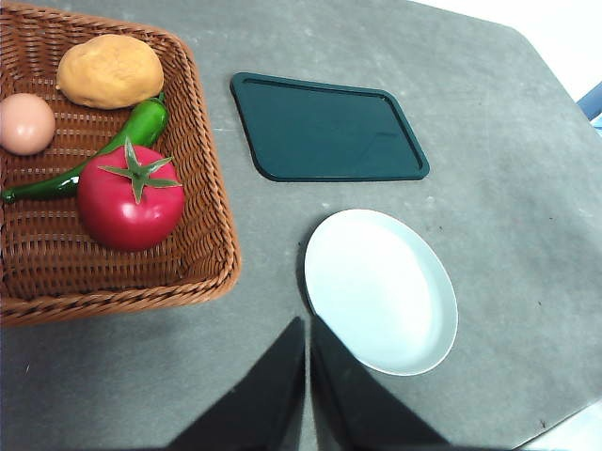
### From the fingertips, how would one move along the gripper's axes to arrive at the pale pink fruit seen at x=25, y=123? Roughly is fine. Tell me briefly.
It needs 0.23 m left, 0.03 m up and 0.24 m forward.

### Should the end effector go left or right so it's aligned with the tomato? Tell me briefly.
Left, no doubt.

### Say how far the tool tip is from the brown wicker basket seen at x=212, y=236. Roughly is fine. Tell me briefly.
Close to 0.25 m.

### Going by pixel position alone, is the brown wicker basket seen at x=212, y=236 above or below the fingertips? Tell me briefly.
In the photo, the brown wicker basket seen at x=212, y=236 is above the fingertips.

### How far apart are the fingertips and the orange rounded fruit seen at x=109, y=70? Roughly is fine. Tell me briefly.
It measures 0.35 m.

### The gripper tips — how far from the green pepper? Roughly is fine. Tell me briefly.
0.34 m.

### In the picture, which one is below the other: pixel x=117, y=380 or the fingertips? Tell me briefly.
Pixel x=117, y=380 appears below the fingertips in the picture.

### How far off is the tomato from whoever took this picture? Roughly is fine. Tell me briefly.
0.31 m, roughly.

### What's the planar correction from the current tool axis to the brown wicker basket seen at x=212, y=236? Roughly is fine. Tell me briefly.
Move the gripper 0.08 m left and 0.06 m down.

